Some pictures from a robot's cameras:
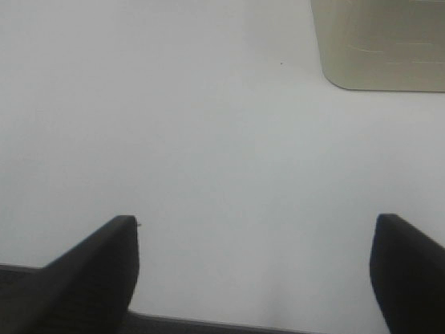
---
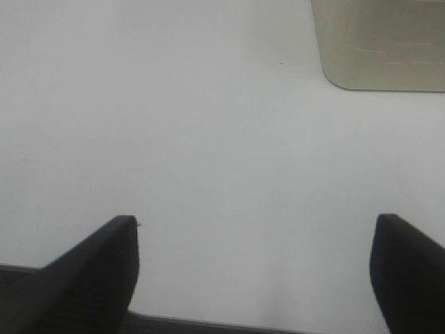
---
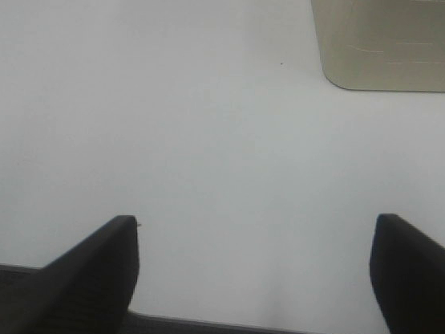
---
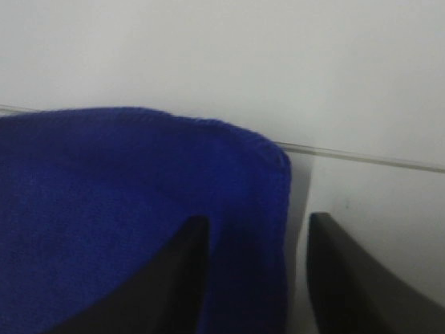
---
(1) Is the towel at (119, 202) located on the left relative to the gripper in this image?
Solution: Yes.
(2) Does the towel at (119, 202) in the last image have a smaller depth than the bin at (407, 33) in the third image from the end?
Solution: Yes.
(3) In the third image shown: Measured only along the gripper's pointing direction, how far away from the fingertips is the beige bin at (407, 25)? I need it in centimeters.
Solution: 26.7
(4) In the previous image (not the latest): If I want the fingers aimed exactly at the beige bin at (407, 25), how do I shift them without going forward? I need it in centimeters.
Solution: right 14.1 and up 3.9
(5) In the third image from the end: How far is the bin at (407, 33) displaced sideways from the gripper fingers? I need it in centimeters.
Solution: right 14.4
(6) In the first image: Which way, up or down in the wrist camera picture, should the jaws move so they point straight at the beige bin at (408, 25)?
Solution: up
